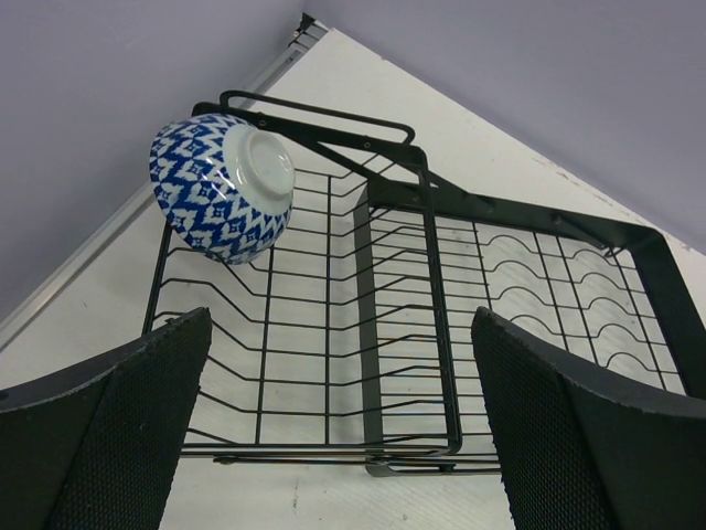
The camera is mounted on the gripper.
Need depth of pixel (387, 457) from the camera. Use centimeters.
Approx. 26.8 centimeters.

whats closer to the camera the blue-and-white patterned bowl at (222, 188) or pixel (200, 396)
The blue-and-white patterned bowl at (222, 188).

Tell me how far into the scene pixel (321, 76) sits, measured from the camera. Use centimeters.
Approx. 59.8 centimeters.

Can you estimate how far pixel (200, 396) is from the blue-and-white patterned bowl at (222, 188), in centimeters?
Approx. 19.2 centimeters.

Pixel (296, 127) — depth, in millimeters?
Approx. 374 millimeters.

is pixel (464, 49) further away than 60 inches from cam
No.

